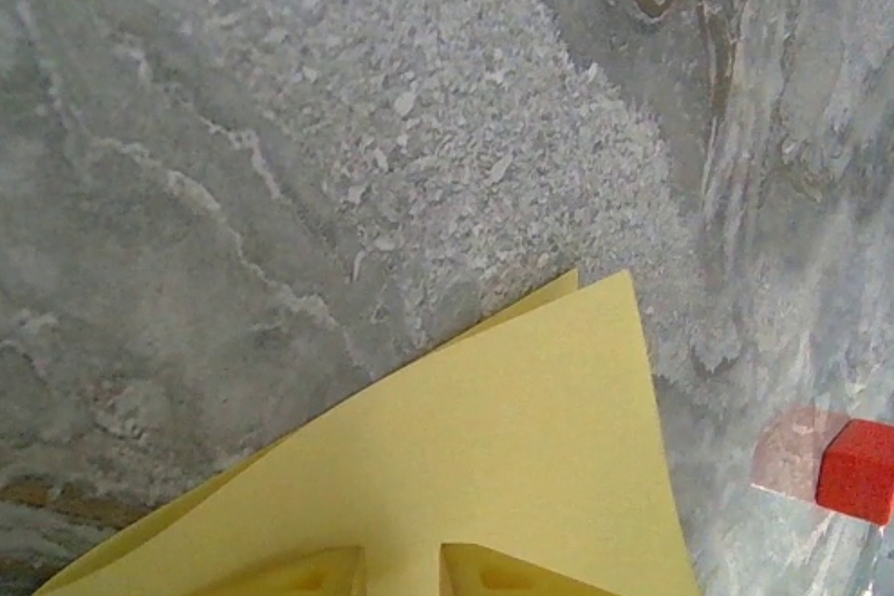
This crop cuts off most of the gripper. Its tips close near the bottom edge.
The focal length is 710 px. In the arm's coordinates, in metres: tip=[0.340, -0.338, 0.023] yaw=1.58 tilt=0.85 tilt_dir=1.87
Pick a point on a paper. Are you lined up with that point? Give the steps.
Paper: at (524, 445)
Spot straight below the gripper: (372, 569)
Gap right in the image: about 0.035 m
Gap up in the image: about 0.008 m
Image right, in the arm's axes = (cos(yaw), sin(yaw)) = (cos(1.58), sin(1.58)) = (-0.009, 1.000)
Image up, in the arm's axes = (-sin(yaw), cos(yaw)) = (-1.000, -0.009)
Move = gap right * image right + gap up * image up = 0.035 * (-0.009, 1.000) + 0.008 * (-1.000, -0.009) = (-0.008, 0.035) m
New position = tip + move = (0.340, -0.338) + (-0.008, 0.035) = (0.332, -0.303) m
Length of the move = sqrt((-0.008)^2 + 0.035^2) = 0.036 m
Lined up (within 0.02 m)? 0.036 >= 0.02, so no
